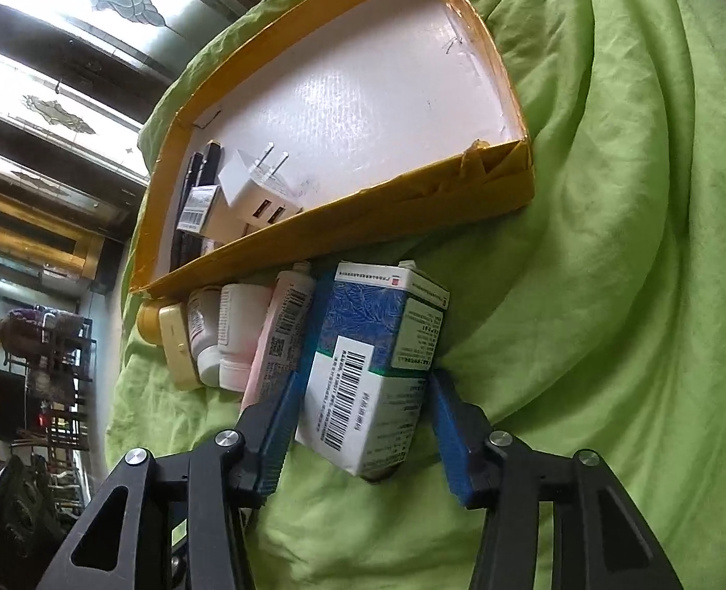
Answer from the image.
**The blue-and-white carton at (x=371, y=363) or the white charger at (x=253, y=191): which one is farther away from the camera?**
The white charger

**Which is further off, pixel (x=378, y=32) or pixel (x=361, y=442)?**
Pixel (x=378, y=32)

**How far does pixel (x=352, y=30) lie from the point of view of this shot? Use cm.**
19.0 cm

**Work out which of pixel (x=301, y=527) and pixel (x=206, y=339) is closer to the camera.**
Pixel (x=301, y=527)

